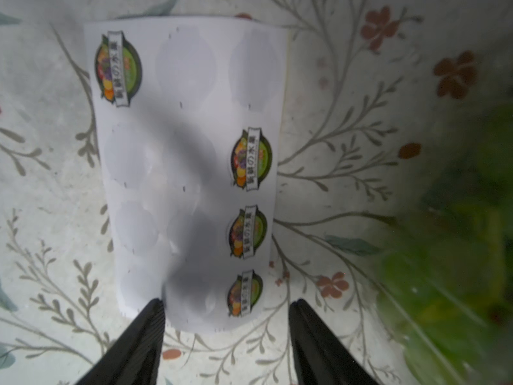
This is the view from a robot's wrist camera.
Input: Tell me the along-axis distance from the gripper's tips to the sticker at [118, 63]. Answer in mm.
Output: In the pointing direction, the distance still to close between the jaws and the sticker at [118, 63] is 22 mm.
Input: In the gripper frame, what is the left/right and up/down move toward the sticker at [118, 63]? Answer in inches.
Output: In the end effector's frame, pointing the fingers straight at the sticker at [118, 63] calls for a shift of 1.6 in to the left and 3.6 in up.
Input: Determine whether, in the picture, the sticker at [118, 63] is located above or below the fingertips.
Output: In the picture, the sticker at [118, 63] is above the fingertips.
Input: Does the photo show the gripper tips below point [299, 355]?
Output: No.
